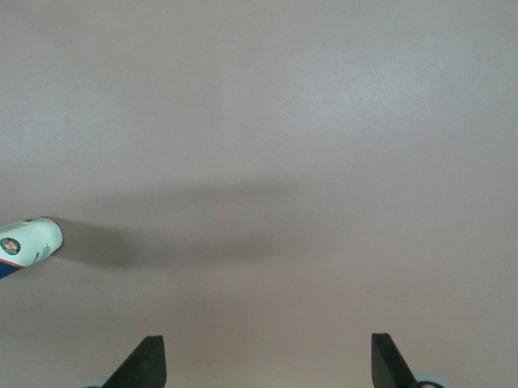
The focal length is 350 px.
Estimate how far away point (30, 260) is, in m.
0.554
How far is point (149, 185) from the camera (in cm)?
60.4
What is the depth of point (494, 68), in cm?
54.3
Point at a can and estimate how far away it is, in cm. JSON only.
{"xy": [29, 241], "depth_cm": 54.7}
